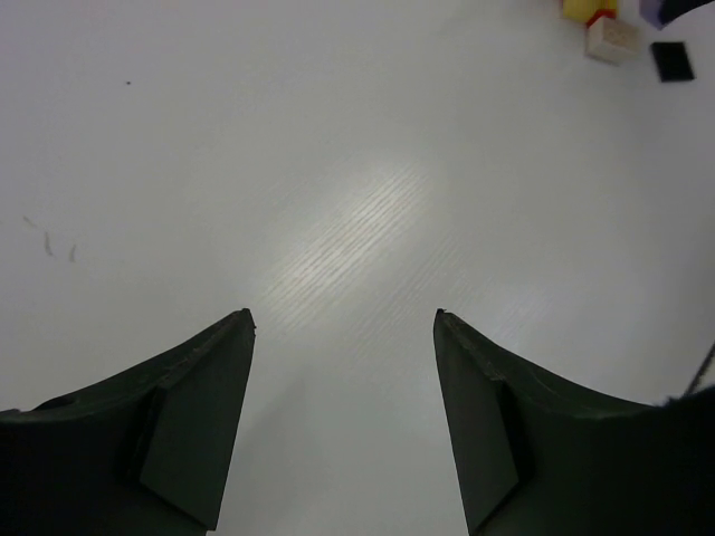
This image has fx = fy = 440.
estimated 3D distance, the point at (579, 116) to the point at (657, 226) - 14 cm
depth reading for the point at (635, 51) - 46 cm
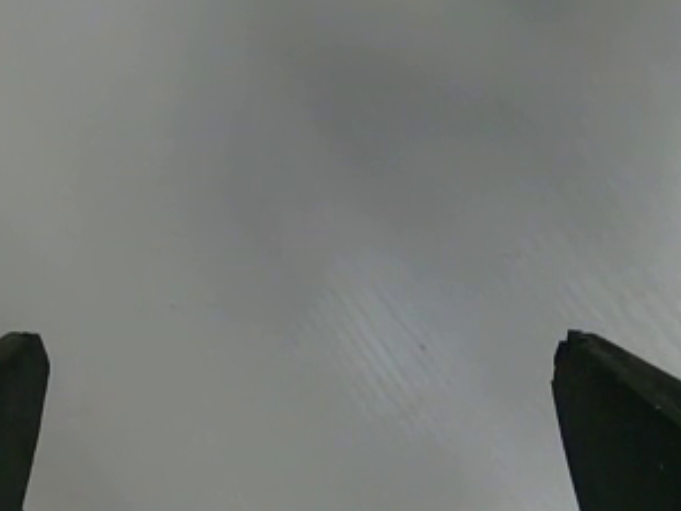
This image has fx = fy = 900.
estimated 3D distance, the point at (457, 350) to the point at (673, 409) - 20 cm
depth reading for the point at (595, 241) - 29 cm
